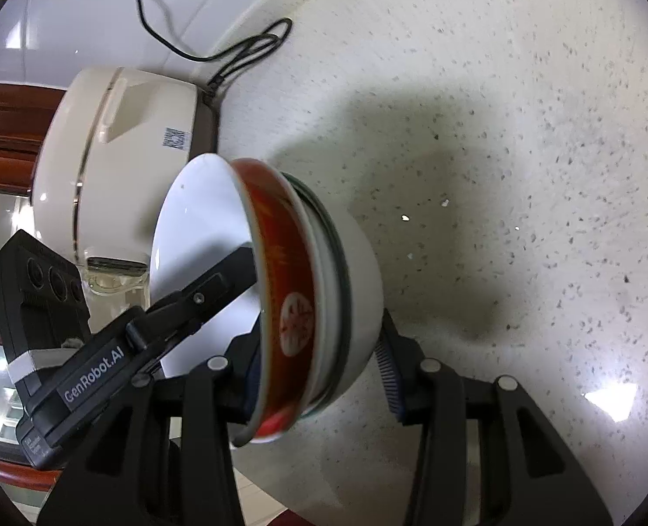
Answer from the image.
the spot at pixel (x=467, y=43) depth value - 9.8 cm
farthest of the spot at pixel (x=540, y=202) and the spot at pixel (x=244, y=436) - the spot at pixel (x=540, y=202)
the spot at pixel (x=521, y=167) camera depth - 9.0 cm
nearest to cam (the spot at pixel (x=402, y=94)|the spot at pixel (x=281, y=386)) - the spot at pixel (x=281, y=386)
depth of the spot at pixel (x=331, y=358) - 7.8 cm
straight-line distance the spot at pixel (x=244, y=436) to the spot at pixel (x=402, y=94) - 17.5 cm
